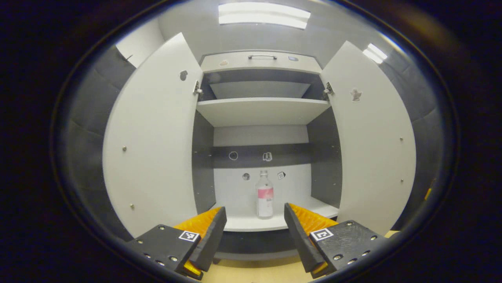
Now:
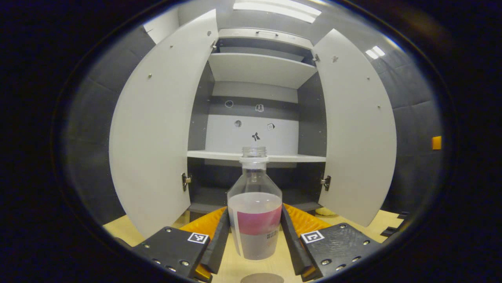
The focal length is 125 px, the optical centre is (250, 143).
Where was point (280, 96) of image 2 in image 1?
[288, 138]
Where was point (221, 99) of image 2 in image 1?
[224, 150]
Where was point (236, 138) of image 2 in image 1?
[246, 192]
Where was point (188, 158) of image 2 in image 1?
hidden
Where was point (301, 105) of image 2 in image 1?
[312, 144]
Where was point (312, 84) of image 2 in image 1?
[325, 122]
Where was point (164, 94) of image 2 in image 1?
[156, 203]
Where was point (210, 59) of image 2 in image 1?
[198, 108]
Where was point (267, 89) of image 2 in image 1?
[273, 131]
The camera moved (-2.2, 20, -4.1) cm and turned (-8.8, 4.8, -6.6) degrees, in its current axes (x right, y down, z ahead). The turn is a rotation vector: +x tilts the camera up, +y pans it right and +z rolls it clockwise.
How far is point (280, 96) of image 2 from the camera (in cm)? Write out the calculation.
Same point in image 1: (288, 138)
Lens distortion: too large to triangulate
Depth by eye ≈ 66.5 cm
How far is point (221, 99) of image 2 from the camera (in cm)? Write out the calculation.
Same point in image 1: (224, 150)
Lens distortion: too large to triangulate
Depth by eye ≈ 62.8 cm
